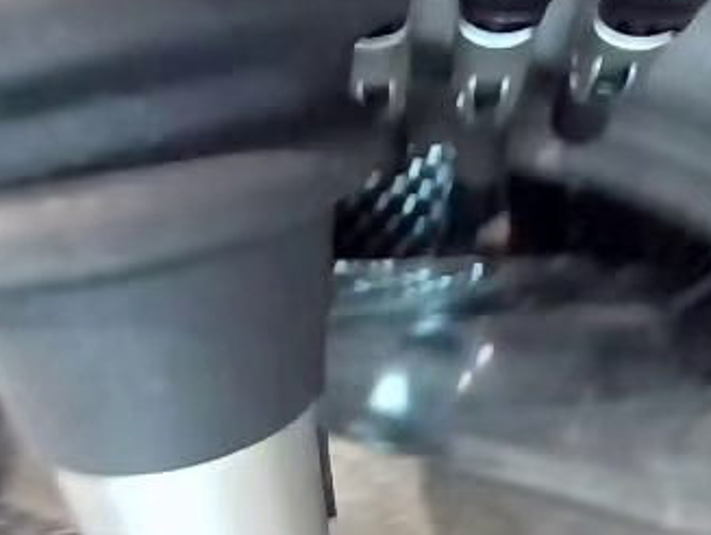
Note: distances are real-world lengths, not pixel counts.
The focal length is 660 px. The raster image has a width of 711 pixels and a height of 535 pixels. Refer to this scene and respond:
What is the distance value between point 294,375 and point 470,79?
8.8 centimetres

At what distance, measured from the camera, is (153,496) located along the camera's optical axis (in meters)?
0.075

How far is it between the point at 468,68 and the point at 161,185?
9.0cm

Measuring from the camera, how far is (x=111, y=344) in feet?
0.212

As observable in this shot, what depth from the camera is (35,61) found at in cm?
5.4

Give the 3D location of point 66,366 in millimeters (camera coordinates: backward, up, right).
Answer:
(-67, -10, -29)

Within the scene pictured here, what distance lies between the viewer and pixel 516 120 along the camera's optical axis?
16.4cm

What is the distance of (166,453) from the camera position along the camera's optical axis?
2.79 inches

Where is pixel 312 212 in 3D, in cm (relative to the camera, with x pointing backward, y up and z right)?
(-6.5, 0.5, -0.4)

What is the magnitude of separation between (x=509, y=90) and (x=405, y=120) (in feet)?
0.079

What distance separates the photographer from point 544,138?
0.165 m

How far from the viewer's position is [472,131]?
0.165 m

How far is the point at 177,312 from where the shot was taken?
0.206 ft

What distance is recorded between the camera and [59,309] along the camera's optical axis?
63 millimetres

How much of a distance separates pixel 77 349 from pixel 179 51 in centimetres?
3.0

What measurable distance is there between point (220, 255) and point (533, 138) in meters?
0.123

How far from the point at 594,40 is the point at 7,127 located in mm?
89

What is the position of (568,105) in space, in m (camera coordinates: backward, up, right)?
(-0.152, 0.037, 0.049)
